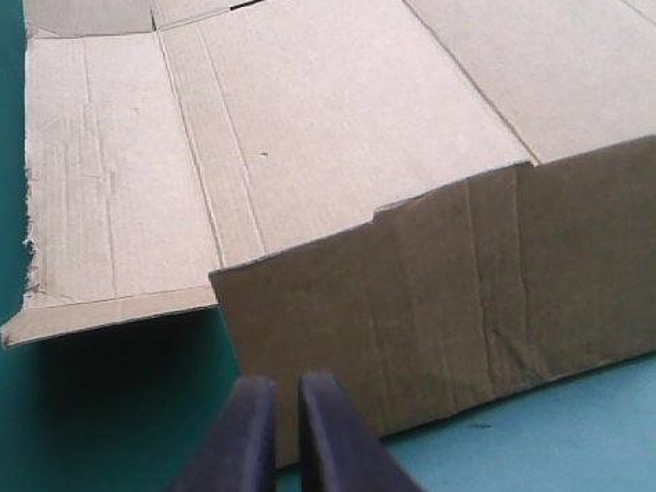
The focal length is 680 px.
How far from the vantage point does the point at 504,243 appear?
0.253m

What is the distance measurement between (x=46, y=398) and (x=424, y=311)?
181 mm

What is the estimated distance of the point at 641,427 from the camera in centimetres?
27.4

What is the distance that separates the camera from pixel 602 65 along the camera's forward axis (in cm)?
42.5

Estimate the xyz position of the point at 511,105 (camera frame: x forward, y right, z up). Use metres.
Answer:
(0.412, 0.107, 0.082)

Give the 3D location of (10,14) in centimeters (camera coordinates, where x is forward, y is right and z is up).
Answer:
(57.3, -27.2, 19.9)

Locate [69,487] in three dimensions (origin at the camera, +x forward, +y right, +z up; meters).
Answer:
(0.280, -0.108, -0.101)

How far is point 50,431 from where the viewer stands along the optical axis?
11.74 inches

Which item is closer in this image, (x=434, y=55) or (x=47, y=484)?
(x=47, y=484)

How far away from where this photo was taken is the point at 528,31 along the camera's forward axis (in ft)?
1.506

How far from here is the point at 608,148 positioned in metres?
0.247

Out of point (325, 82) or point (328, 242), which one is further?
point (325, 82)

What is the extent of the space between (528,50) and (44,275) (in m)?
0.321

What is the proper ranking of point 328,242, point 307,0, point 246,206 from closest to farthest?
point 328,242 → point 246,206 → point 307,0

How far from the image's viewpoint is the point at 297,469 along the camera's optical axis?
277 mm

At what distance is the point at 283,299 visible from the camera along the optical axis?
235 millimetres

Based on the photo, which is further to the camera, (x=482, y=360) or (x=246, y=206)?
(x=246, y=206)

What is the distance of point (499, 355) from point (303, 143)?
192 millimetres

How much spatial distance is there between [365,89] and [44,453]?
0.930 feet

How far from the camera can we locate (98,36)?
20.57 inches

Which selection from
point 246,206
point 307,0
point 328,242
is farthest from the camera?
point 307,0

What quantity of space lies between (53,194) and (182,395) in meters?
0.162

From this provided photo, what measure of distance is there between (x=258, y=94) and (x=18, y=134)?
166mm
